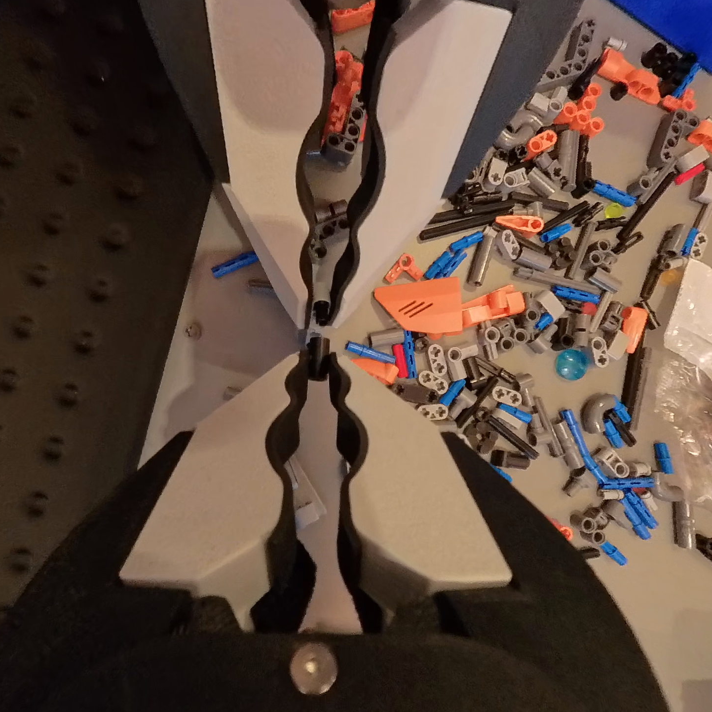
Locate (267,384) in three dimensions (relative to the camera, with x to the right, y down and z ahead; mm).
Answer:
(-25, 9, 109)

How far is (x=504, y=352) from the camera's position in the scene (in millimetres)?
205

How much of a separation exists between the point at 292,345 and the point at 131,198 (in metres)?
0.09

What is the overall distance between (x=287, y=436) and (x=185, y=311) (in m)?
0.11

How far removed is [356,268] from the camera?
0.14 meters

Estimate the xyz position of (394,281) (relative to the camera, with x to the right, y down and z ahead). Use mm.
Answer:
(17, -34, 203)

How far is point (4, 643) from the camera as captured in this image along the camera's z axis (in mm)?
46

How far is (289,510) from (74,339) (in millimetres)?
131

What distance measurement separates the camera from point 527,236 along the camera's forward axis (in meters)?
0.22

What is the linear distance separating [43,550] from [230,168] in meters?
0.15

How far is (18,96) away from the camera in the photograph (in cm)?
15.8

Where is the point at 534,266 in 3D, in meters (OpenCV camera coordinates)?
(0.086, -0.042, 0.212)

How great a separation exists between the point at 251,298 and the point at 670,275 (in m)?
0.22

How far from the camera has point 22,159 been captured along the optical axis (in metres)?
0.15

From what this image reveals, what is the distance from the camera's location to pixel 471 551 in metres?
0.07

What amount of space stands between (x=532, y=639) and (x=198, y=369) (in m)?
0.16

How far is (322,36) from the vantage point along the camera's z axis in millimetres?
93

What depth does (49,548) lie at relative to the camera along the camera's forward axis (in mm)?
135
